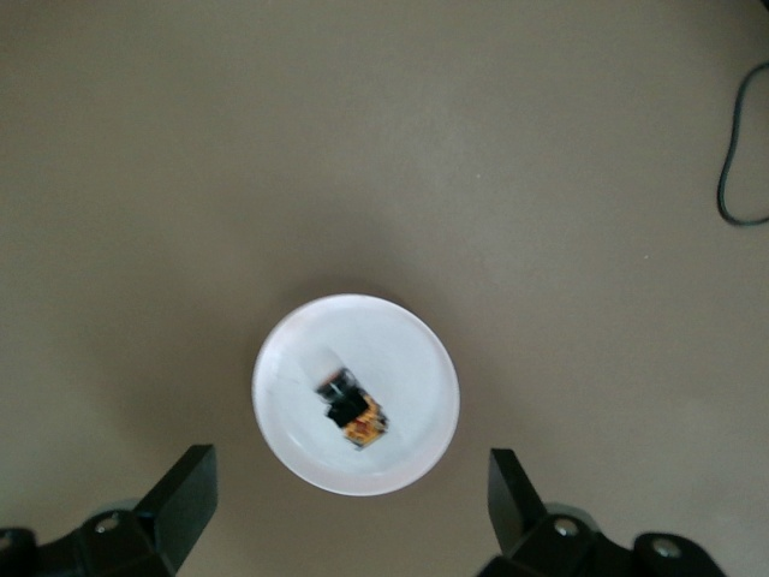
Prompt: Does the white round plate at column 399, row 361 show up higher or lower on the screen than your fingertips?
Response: In the image, the white round plate at column 399, row 361 appears higher than the fingertips.

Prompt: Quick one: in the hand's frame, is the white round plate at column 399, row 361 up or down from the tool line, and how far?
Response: Shift 3.4 cm down.

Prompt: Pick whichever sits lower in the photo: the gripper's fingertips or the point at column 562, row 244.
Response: The gripper's fingertips are lower in the photo.

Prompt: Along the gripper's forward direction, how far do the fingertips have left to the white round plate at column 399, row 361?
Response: Approximately 25.6 cm.

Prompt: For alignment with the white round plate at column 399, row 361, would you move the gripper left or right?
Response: Confirmed: right.

